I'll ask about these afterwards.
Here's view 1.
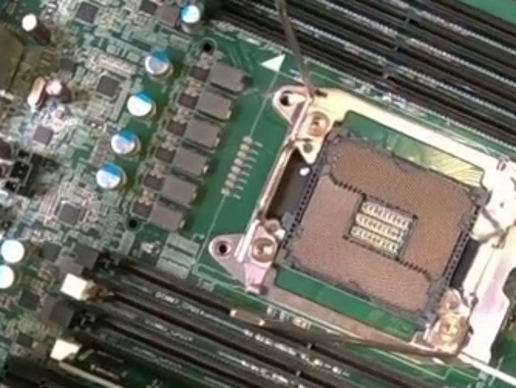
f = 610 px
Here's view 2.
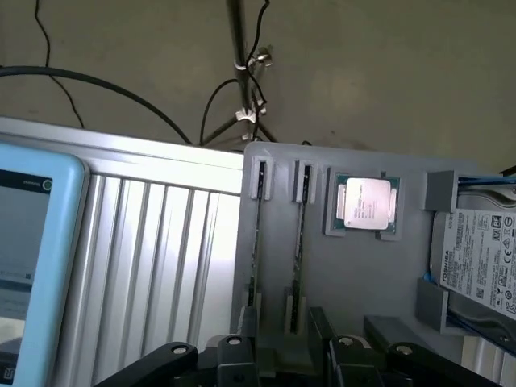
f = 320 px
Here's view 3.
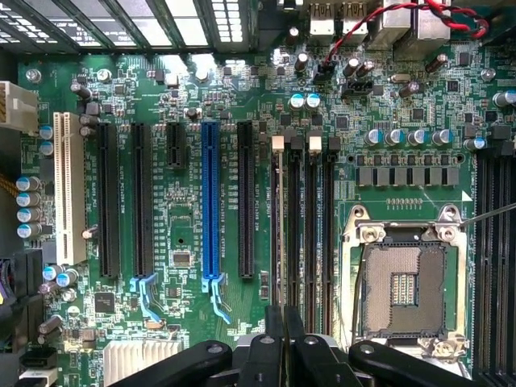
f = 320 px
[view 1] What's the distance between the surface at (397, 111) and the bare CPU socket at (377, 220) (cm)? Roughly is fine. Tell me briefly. Close to 4 cm.
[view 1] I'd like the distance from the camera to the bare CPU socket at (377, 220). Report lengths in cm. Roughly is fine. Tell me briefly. Around 22 cm.
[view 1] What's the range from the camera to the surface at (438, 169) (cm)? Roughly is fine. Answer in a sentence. It's about 22 cm away.
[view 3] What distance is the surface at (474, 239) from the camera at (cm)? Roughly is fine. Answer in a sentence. It's roughly 19 cm from the lens.
